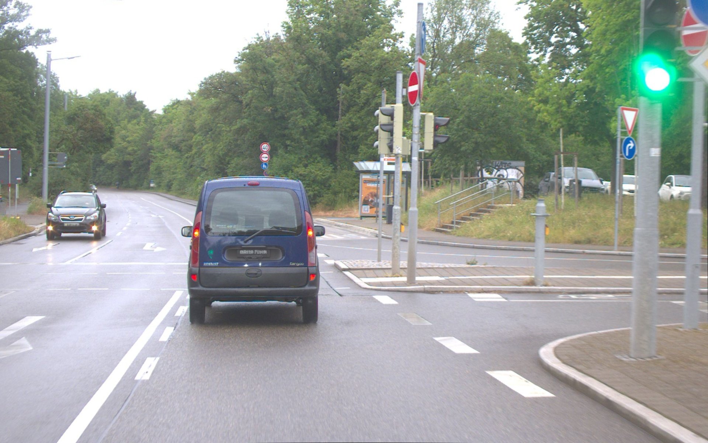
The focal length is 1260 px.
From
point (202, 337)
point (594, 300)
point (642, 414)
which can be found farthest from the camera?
point (594, 300)

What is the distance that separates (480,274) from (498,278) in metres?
1.10

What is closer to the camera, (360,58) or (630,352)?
(630,352)

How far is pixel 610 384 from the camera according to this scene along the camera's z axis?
9.89 m

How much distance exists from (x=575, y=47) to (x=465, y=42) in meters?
25.5

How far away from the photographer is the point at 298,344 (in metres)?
13.4

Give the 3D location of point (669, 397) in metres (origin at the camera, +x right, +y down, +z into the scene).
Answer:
(2.30, 1.29, 9.14)

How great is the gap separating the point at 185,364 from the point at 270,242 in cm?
323

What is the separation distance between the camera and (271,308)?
14.7 meters

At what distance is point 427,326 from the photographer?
50.6 feet

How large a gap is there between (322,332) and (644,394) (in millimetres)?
5972

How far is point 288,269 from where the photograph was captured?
580 inches

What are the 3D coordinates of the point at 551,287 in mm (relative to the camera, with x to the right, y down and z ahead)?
(3302, 1149, 20879)

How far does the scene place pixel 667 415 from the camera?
8375 mm

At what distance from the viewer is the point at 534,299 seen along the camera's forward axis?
19.4 m

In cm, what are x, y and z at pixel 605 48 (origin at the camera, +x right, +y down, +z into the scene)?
(871, -574, 4334)

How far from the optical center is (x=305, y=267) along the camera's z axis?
14.7 meters

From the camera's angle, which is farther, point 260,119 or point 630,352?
point 260,119

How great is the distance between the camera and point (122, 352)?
12.6 metres

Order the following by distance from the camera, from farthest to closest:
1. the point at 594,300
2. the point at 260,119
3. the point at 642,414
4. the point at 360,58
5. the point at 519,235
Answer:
the point at 260,119
the point at 360,58
the point at 519,235
the point at 594,300
the point at 642,414

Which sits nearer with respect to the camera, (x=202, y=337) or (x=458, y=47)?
(x=202, y=337)

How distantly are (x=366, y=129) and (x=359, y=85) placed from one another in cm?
258

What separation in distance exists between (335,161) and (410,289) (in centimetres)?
5504
